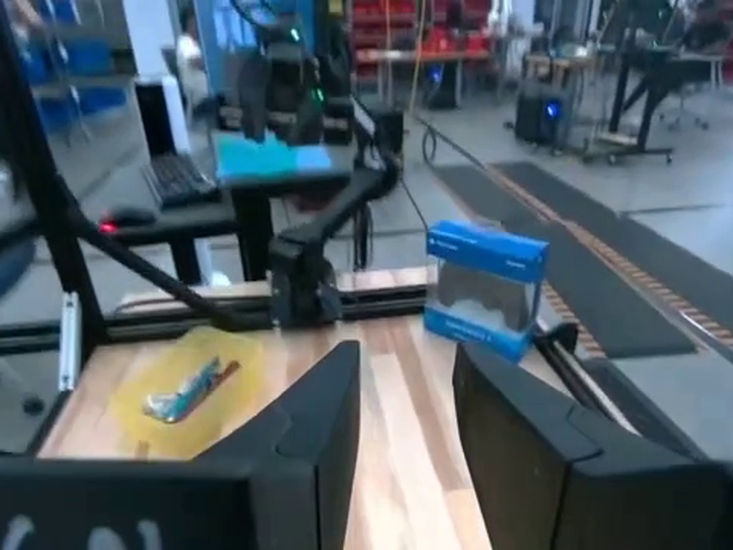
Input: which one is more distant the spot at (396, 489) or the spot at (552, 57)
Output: the spot at (552, 57)
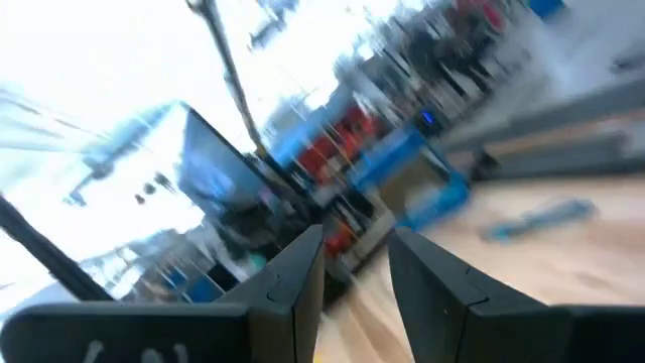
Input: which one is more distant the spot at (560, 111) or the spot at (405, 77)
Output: the spot at (405, 77)
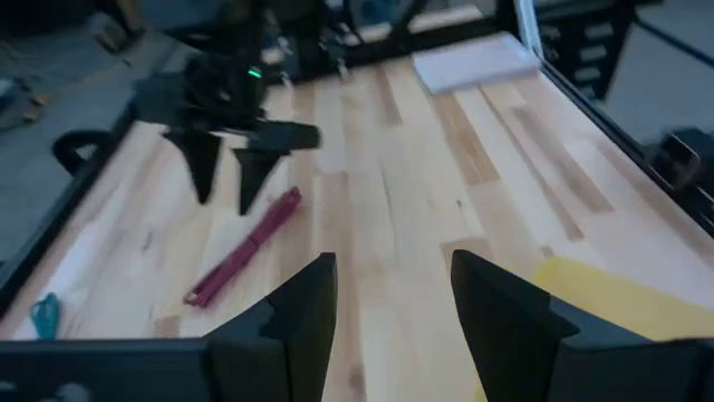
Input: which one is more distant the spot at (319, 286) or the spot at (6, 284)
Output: the spot at (6, 284)
